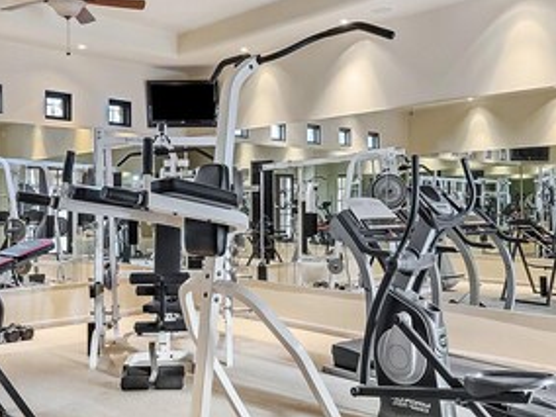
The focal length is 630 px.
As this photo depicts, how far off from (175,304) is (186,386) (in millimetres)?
676

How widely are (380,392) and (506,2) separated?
3576mm

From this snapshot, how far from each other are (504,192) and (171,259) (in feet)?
9.20

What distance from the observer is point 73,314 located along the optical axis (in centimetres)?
668

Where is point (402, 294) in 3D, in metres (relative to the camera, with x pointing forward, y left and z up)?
(3.34, -0.64, -0.45)

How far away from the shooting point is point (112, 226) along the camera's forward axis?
16.7 feet

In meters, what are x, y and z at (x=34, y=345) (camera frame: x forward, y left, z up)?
(5.54, 2.19, -1.23)

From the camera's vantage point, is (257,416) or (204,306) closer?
(204,306)

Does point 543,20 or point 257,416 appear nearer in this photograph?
point 257,416

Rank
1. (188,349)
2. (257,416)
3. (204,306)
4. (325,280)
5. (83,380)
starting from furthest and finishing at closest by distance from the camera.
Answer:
(325,280)
(188,349)
(83,380)
(257,416)
(204,306)

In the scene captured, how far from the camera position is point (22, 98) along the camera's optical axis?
6.58 m

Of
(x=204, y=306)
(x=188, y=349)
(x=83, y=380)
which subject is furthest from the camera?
(x=188, y=349)

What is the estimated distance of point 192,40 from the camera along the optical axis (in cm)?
721

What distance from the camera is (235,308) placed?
22.8 feet

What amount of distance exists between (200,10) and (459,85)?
9.07ft

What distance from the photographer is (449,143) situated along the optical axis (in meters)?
5.60

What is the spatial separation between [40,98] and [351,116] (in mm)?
3340

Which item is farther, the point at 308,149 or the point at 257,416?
the point at 308,149

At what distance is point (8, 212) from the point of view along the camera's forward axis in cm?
629

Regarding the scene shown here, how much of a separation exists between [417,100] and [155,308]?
299cm

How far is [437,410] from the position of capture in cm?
330

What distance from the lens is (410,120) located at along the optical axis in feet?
19.3

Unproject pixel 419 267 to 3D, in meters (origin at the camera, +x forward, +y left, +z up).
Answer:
(3.46, -0.76, -0.32)
